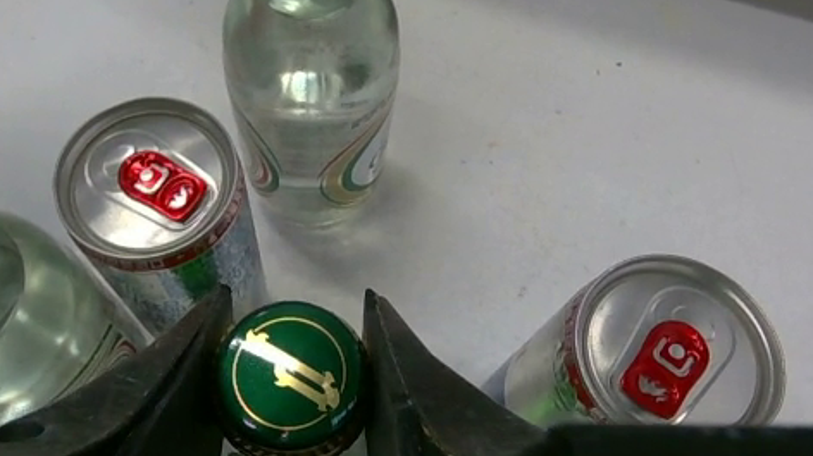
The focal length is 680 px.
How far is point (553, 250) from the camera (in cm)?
32.0
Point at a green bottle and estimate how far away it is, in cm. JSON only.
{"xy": [297, 412], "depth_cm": 8.3}
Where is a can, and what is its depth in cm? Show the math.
Position in the image: (152, 198)
Endpoints: (69, 235), (245, 194)
Span in the image = √((245 - 69)² + (235 - 194)²) = 181 px
True span ≈ 4.9 cm
Depth = focal length · true span / span in the image = 680 · 4.9 / 181 = 18.4 cm
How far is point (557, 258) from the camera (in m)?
0.318
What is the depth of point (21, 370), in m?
0.187
